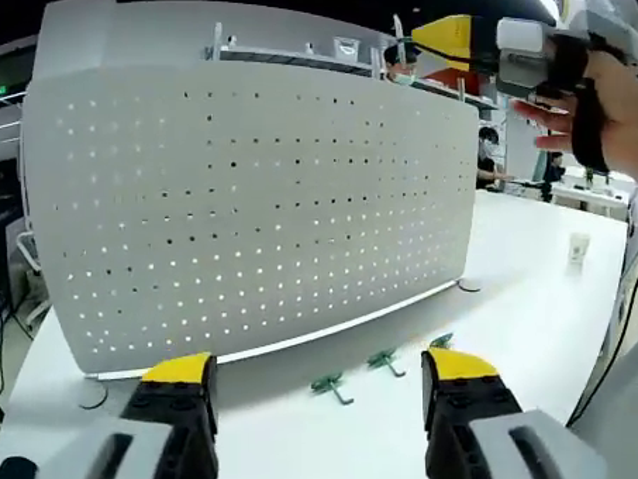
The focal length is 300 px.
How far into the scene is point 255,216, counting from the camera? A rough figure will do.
33 cm
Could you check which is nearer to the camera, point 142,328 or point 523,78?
point 523,78
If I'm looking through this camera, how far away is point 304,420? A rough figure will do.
28 cm
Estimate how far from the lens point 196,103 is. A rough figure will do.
26 cm
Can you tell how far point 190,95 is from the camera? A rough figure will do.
26 cm
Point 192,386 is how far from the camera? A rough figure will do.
8 cm
